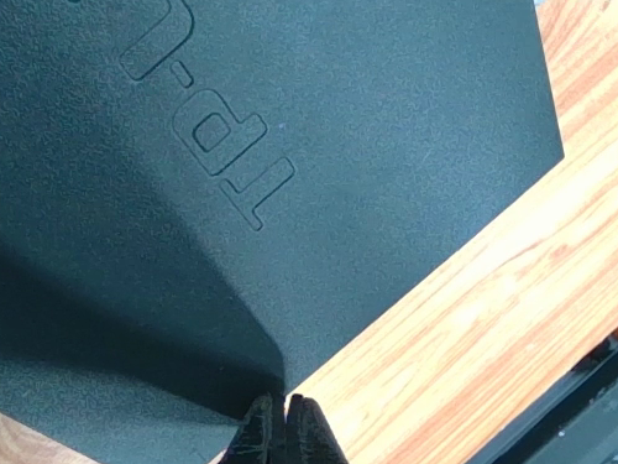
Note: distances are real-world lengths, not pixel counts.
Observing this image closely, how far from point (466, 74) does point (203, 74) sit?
0.045m

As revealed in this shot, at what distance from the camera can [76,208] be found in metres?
0.100

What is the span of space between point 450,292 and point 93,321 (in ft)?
0.394

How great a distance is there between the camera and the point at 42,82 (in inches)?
3.50

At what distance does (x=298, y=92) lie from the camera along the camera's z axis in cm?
11.0

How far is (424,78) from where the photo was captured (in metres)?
0.121

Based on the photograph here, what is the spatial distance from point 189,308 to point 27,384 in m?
0.026

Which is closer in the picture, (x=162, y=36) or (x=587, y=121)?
(x=162, y=36)

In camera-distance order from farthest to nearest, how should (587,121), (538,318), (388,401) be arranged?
1. (538,318)
2. (388,401)
3. (587,121)

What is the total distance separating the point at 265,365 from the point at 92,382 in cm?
3.3

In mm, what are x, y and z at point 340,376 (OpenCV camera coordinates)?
(8, 38, 206)

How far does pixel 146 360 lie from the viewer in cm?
12.3

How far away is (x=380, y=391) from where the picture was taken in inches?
8.73

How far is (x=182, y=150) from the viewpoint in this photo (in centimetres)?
10.5

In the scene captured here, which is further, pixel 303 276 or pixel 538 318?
pixel 538 318

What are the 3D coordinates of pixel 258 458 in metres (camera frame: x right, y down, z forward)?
(-0.007, 0.031, 0.108)

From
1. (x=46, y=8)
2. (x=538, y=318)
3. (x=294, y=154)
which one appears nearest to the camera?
(x=46, y=8)

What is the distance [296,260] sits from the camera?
0.129 m

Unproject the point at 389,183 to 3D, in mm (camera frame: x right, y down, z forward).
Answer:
(13, -7, 130)

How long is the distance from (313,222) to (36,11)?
0.181 feet

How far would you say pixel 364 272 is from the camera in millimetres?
140

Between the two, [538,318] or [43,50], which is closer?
[43,50]
